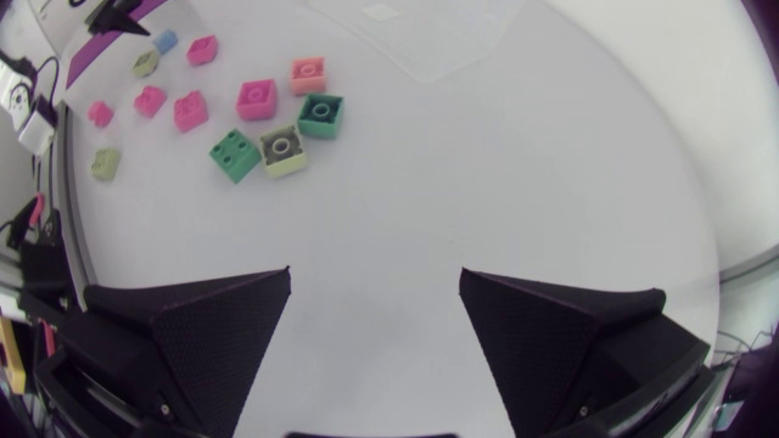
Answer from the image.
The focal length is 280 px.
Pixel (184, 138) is 0.0 cm above the work surface.
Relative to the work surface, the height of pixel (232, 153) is 1.9 cm.
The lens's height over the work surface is 19.3 cm.
